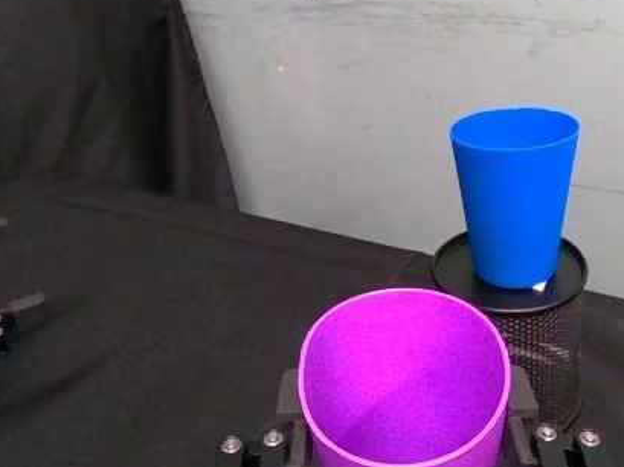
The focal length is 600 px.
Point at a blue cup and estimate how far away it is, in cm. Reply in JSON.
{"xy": [511, 151], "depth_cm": 27.3}
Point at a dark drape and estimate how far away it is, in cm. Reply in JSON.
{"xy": [34, 51], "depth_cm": 77.1}
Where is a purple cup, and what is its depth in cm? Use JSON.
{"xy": [403, 376], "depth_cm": 17.5}
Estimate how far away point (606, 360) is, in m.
0.391
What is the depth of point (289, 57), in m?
0.885
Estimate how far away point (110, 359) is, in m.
0.452
